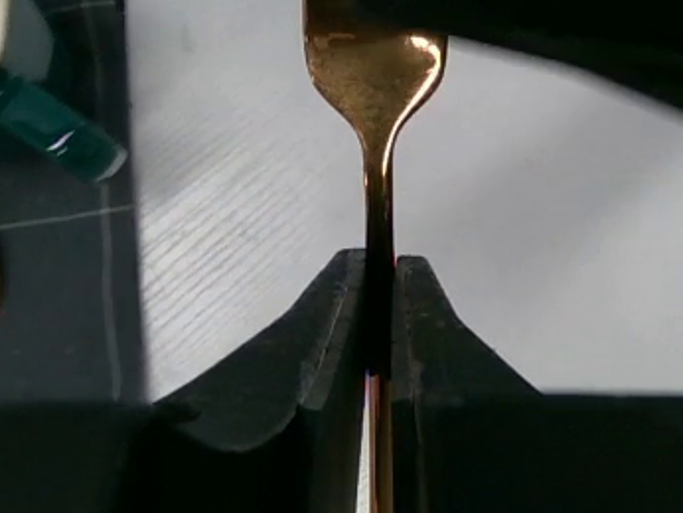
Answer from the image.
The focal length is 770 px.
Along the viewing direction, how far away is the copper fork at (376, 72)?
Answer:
4.9 in
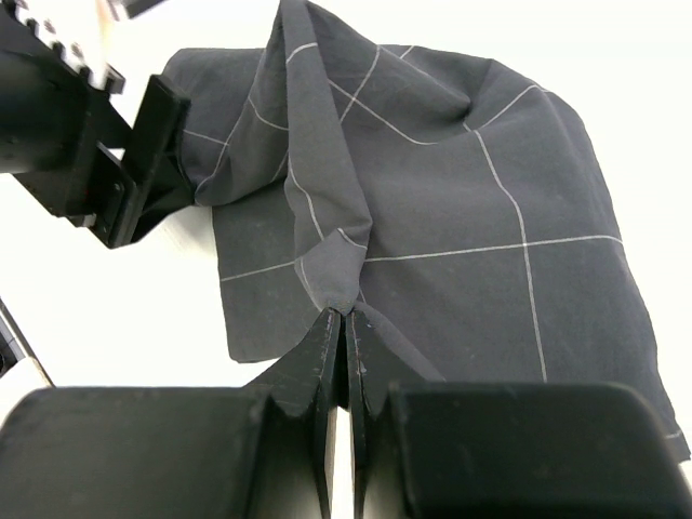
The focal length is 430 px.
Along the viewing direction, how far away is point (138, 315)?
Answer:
12.3 in
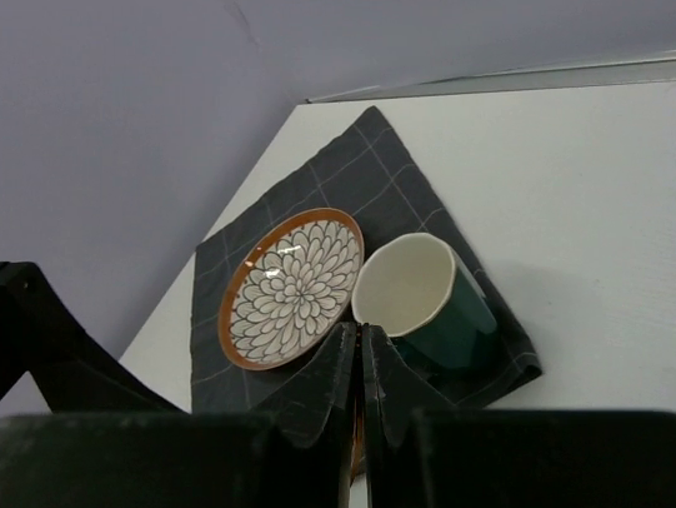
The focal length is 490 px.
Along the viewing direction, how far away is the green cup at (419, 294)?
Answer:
13.5 in
